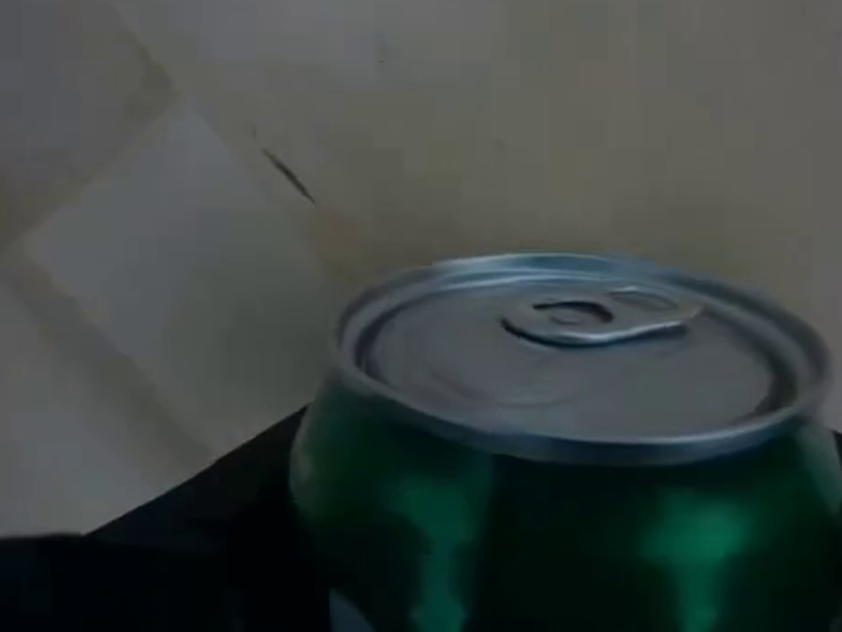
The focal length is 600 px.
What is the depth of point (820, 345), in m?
0.10
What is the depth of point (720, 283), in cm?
10.3
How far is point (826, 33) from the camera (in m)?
0.09
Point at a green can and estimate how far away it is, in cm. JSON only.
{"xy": [564, 460], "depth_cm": 6.2}
